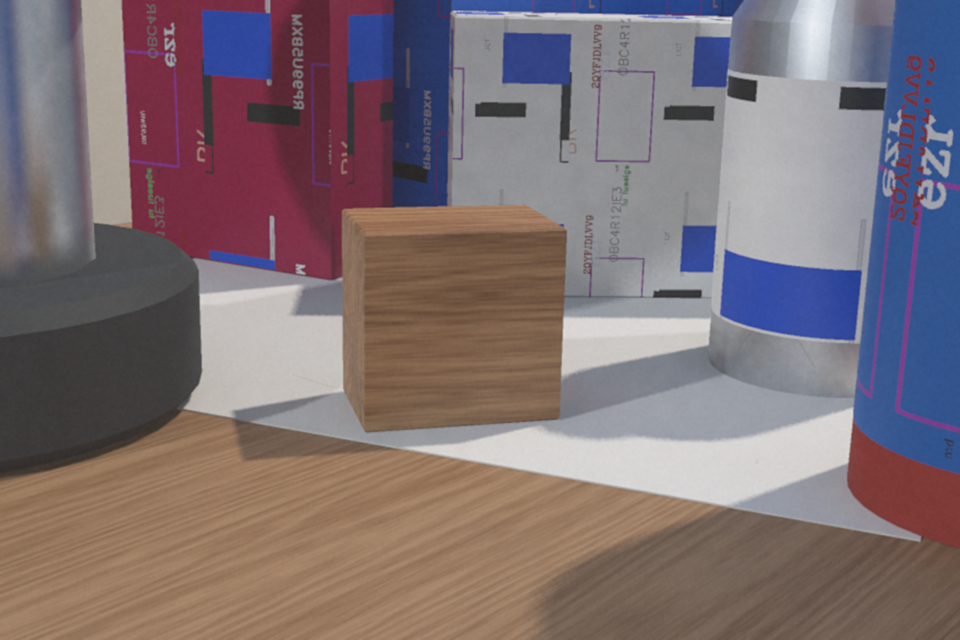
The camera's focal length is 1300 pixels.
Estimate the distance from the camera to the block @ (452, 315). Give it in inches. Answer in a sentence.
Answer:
It's about 12.0 inches away.
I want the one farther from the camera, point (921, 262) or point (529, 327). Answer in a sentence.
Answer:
Point (529, 327) is deeper.
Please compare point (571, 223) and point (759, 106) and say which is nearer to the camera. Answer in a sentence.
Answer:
That's point (759, 106).
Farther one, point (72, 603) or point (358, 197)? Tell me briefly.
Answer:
Probably point (358, 197).
